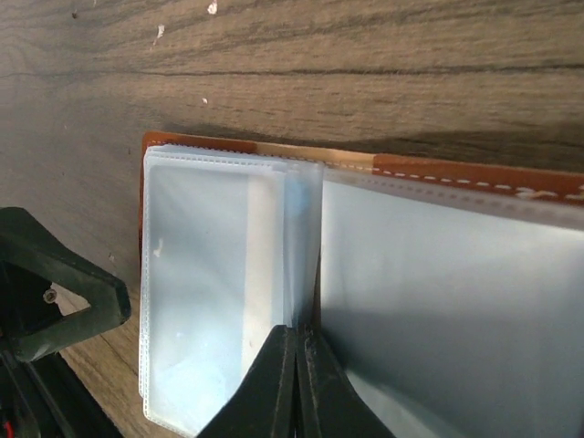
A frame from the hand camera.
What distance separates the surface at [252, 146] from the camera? approximately 110mm
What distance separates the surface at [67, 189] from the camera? approximately 215mm
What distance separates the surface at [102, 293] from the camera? approximately 124mm
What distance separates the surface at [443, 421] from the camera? approximately 70mm
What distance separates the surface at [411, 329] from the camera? approximately 73mm
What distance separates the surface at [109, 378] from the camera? approximately 191mm
